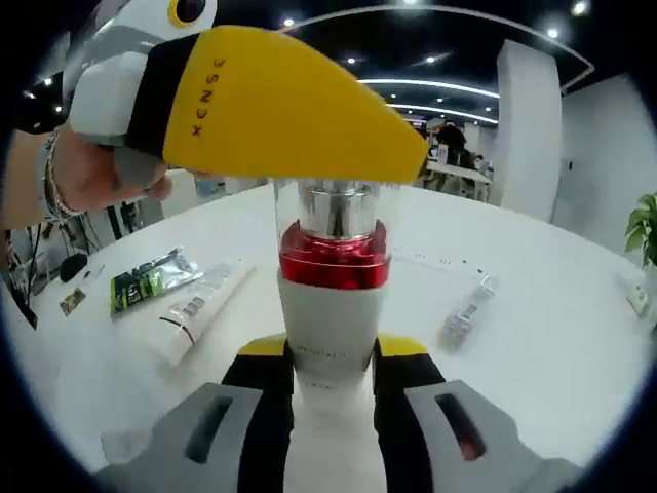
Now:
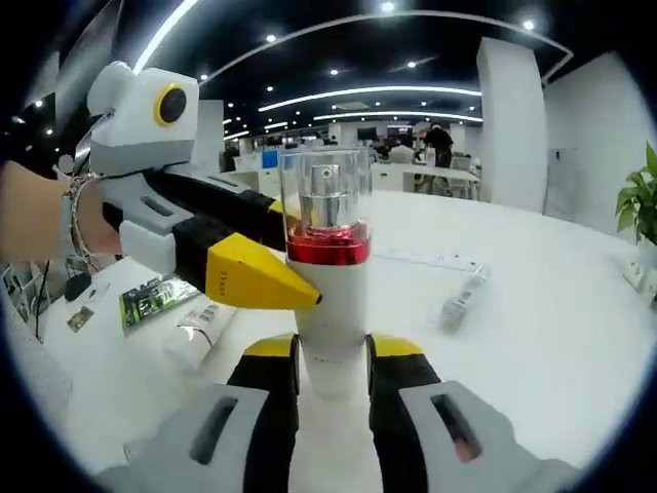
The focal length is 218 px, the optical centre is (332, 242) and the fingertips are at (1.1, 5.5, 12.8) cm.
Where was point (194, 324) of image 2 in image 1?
[177, 317]
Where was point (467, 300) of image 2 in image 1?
[472, 314]
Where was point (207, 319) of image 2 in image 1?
[191, 314]
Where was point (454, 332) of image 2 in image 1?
[457, 347]
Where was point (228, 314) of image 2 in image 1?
[214, 308]
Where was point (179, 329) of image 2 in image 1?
[162, 322]
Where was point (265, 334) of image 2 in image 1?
[258, 334]
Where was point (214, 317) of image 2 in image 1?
[197, 312]
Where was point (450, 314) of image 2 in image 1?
[452, 329]
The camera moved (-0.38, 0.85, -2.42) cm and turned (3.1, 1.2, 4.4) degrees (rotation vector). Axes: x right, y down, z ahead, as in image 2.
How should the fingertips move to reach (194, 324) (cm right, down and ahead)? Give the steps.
In image 1: (177, 317)
Lens distortion: too large to triangulate
Depth by eye ≈ 16.7 cm
Right of the camera ≈ -13.2 cm
Down from the camera ≈ 7.9 cm
From the fingertips = (right, down, depth) - fingertips = (-13.2, 7.9, 16.7) - (1.1, 5.5, 12.8) = (-14.3, 2.4, 3.9) cm
Between the fingers? no
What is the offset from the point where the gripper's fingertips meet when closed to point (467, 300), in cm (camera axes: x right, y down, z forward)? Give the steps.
In image 1: (472, 314)
Lens distortion: too large to triangulate
Depth by eye ≈ 18.8 cm
Right of the camera ≈ 13.9 cm
Down from the camera ≈ 6.0 cm
From the fingertips = (right, down, depth) - fingertips = (13.9, 6.0, 18.8) - (1.1, 5.5, 12.8) = (12.8, 0.5, 6.0) cm
Between the fingers? no
